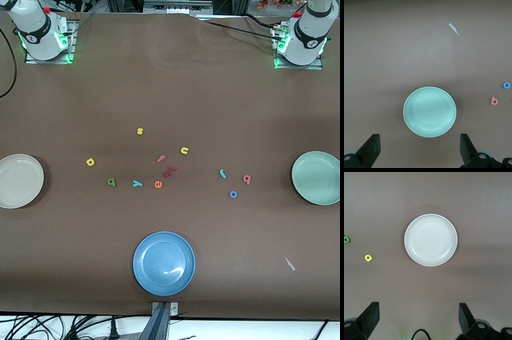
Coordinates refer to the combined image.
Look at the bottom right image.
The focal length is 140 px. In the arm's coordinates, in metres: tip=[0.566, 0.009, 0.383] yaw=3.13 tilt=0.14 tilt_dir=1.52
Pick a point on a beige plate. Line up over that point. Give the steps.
Beige plate: pixel (431, 240)
Where the gripper would land: (426, 246)
Error right in the picture: about 0.021 m
Error up in the picture: about 0.027 m
Picture right, in the arm's axes = (cos(yaw), sin(yaw)) = (cos(3.13), sin(3.13)) = (-1.000, 0.012)
Picture up, in the arm's axes = (-sin(yaw), cos(yaw)) = (-0.012, -1.000)
Move = error right * picture right + error up * picture up = 0.021 * (-1.000, 0.012) + 0.027 * (-0.012, -1.000) = (-0.021, -0.027) m
New position = tip + move = (0.566, 0.009) + (-0.021, -0.027) = (0.545, -0.018) m
Length of the move = sqrt((-0.021)^2 + (-0.027)^2) = 0.034 m
Lined up before the move (within 0.02 m)? 0.034 >= 0.02, so no
